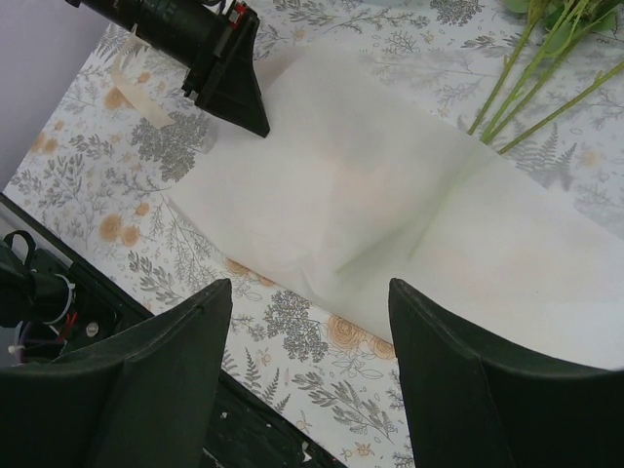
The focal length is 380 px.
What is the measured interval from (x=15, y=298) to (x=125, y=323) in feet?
0.386

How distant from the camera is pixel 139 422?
0.072 m

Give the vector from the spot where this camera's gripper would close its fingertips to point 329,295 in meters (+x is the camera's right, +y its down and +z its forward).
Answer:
(0.019, 0.040, 0.247)

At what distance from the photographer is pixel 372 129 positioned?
430 mm

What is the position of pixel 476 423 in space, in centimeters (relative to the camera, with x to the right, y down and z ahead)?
(3.0, 3.4, 6.9)

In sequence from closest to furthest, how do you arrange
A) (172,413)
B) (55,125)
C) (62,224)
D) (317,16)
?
(172,413), (317,16), (62,224), (55,125)

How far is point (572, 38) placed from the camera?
0.353 m

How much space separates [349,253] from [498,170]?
0.551 ft

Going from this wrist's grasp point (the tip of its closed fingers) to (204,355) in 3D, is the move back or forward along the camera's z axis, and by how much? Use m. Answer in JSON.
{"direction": "back", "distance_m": 0.038}

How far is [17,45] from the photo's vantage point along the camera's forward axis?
59.7 cm

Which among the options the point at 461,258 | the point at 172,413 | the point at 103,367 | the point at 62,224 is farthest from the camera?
the point at 62,224

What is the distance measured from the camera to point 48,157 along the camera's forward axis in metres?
0.611

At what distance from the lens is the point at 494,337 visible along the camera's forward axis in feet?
0.293

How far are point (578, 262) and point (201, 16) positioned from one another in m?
0.399

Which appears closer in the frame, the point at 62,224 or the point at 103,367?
the point at 103,367

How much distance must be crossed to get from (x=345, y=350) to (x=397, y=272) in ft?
0.302

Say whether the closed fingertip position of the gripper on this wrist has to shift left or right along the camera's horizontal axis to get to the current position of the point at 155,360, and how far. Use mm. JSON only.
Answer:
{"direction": "left", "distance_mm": 31}

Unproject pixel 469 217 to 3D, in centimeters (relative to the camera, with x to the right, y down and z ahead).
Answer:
(15.3, -2.0, 37.1)

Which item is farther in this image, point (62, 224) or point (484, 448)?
point (62, 224)

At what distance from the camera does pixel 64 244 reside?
1.793 ft

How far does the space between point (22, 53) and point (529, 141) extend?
29.29 inches

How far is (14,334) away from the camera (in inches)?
21.02

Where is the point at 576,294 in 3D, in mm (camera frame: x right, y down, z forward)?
(226, 49, 325)

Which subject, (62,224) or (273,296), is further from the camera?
(62,224)

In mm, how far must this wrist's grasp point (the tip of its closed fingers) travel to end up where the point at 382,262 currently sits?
248

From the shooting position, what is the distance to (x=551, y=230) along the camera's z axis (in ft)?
1.129

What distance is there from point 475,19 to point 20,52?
2.209ft
